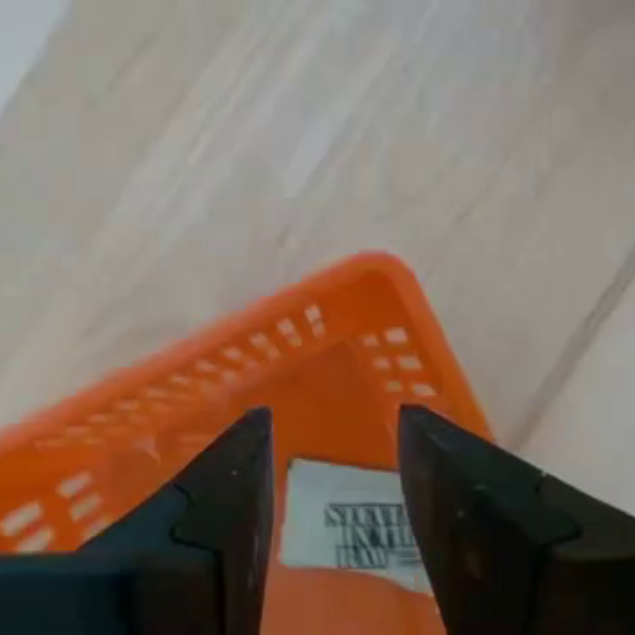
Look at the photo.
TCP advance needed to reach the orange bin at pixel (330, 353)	6.1 centimetres
